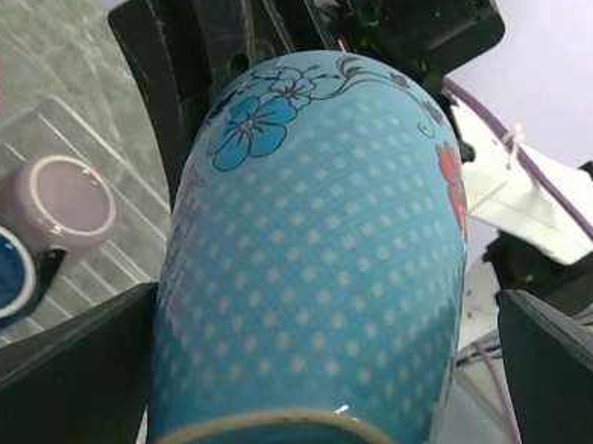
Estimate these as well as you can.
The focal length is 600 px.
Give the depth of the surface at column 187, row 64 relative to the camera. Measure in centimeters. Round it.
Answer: 22 cm
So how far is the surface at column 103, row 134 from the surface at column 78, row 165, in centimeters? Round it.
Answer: 24 cm
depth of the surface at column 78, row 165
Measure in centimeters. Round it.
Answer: 49 cm
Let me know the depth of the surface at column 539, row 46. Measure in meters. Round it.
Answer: 0.75 m
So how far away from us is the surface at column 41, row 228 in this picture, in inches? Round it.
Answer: 17 in
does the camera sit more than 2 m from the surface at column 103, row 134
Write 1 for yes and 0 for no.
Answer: 0
